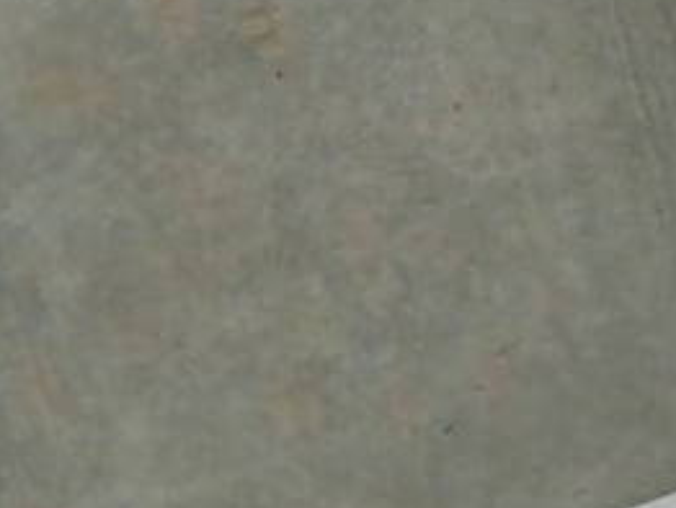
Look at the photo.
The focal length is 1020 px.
From the viewpoint of this photo, the surface at [308, 406] is 0.723 m away.
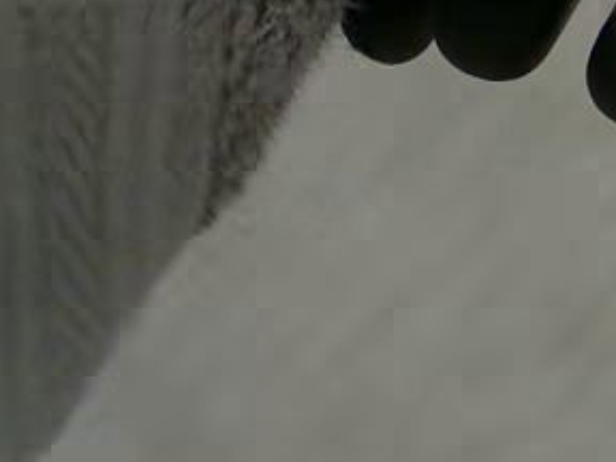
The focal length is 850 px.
From the viewpoint of this photo, the surface at [225, 345] is 0.549 m away.
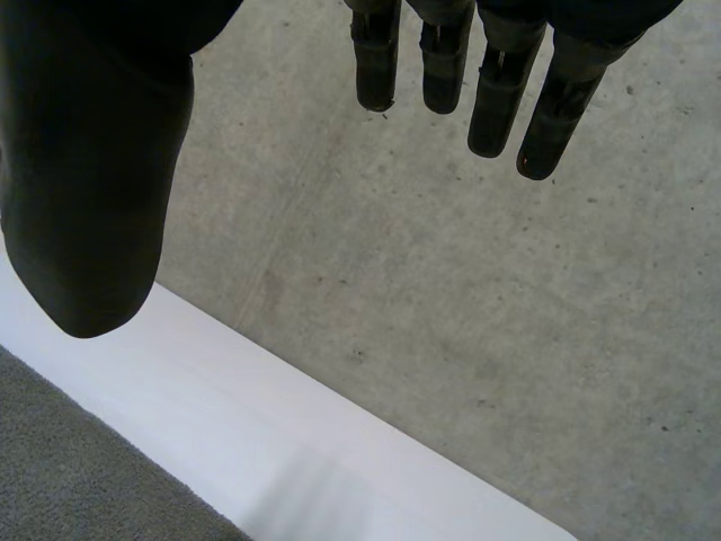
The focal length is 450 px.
From the viewpoint of this photo, the surface at [73, 393] is 0.451 m away.
